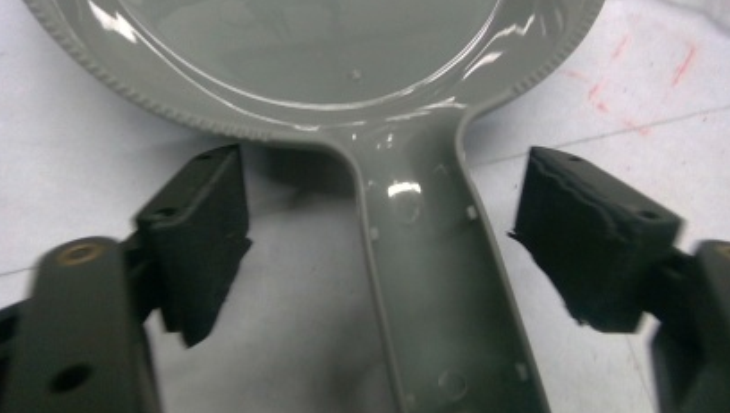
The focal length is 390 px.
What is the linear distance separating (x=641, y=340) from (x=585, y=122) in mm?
70

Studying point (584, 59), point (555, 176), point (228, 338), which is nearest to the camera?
point (555, 176)

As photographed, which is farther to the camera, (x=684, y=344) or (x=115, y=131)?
(x=115, y=131)

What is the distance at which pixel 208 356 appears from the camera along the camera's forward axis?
0.106 meters

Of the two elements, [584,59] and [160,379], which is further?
[584,59]

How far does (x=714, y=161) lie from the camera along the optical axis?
13.1cm

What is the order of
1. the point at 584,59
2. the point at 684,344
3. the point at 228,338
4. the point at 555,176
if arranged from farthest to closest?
the point at 584,59 > the point at 228,338 > the point at 555,176 > the point at 684,344

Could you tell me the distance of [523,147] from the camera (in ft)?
0.415

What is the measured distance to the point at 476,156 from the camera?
0.125 meters

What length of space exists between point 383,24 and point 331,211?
0.209 feet

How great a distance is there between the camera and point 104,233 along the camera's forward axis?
111mm

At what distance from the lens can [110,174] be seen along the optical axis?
11.4 cm

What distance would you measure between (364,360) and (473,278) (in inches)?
1.69

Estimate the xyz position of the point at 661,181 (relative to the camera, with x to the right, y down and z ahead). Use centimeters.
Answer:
(9.7, -0.8, 12.8)

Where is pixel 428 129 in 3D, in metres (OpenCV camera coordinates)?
(0.018, -0.021, 0.108)

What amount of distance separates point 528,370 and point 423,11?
0.109 meters

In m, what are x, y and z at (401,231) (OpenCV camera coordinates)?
(0.009, 0.006, 0.094)

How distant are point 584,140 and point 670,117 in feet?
0.110

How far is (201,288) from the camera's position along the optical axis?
75 mm

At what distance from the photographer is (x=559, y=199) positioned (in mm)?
85

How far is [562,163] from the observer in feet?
0.292

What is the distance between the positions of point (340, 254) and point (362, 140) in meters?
0.034

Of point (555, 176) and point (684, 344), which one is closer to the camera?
point (684, 344)
